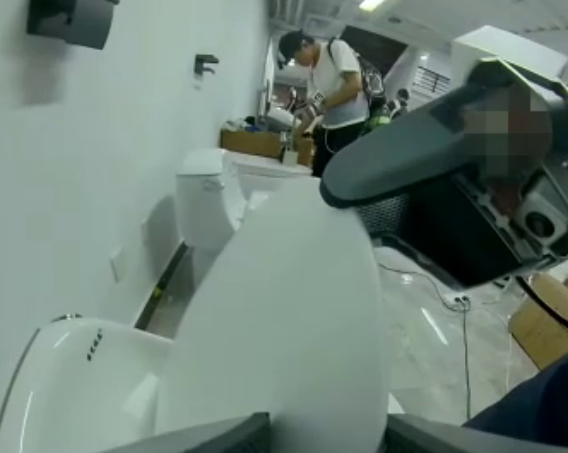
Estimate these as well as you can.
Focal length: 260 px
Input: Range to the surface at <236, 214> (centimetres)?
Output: It's about 115.3 cm away.
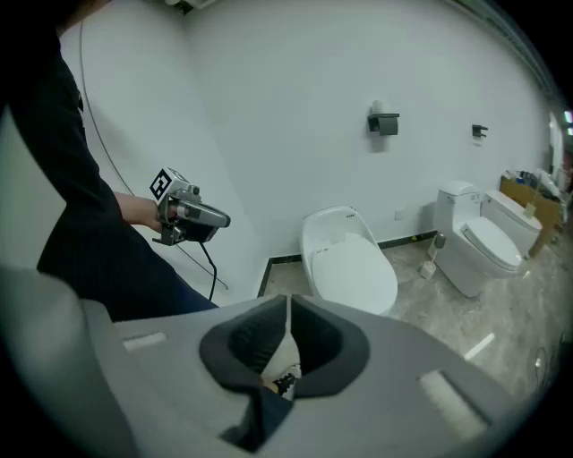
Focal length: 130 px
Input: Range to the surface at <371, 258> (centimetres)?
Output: It's about 59.7 cm away.
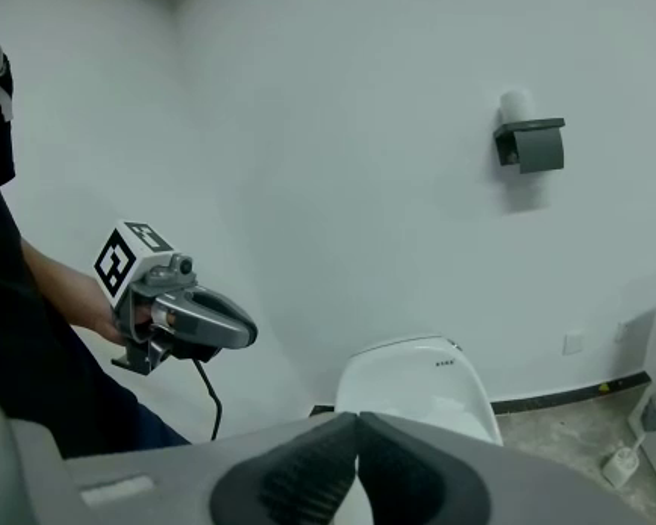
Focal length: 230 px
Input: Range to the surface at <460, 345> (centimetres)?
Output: It's about 73.2 cm away.
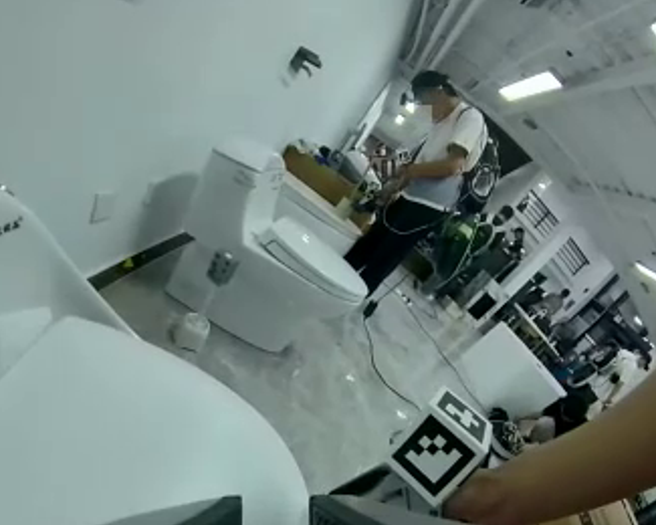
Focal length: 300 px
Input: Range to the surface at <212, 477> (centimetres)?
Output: It's about 27.4 cm away.
